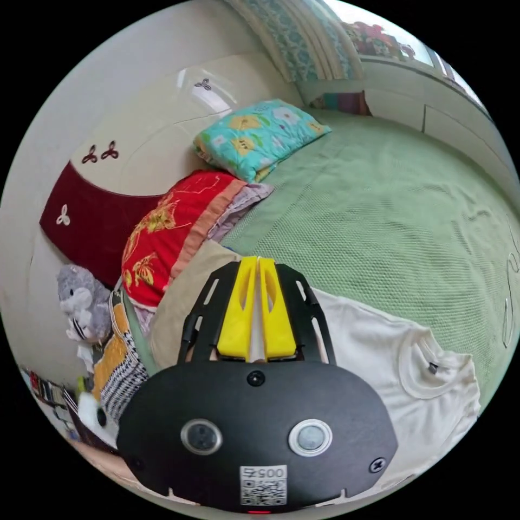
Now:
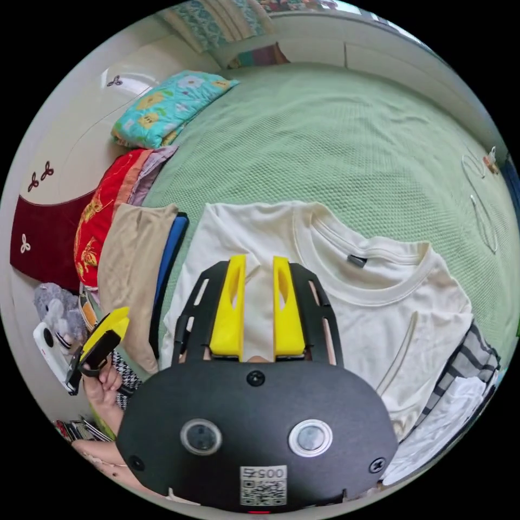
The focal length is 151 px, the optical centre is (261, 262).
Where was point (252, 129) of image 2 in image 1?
[364, 207]
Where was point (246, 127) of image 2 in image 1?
[356, 200]
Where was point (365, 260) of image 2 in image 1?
[434, 367]
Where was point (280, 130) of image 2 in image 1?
[392, 220]
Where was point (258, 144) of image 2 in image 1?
[373, 231]
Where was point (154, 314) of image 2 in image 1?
hidden
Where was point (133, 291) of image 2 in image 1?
hidden
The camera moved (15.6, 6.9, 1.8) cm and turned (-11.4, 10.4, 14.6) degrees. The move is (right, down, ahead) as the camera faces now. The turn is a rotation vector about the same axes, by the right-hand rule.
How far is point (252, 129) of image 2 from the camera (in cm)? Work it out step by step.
Same point in image 1: (364, 207)
Lens distortion: too large to triangulate
Depth ≈ 26.4 cm
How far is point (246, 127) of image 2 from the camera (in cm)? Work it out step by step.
Same point in image 1: (356, 200)
Lens distortion: too large to triangulate
Depth ≈ 27.3 cm
